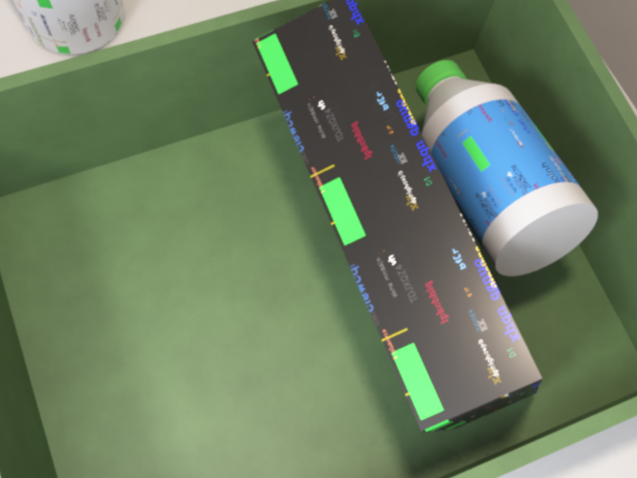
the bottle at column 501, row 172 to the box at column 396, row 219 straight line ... 7.3 centimetres
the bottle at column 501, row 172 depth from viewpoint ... 41.1 centimetres
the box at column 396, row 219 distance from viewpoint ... 37.8 centimetres
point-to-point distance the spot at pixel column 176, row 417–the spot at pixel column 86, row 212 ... 15.6 centimetres
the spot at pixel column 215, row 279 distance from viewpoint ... 52.6 centimetres
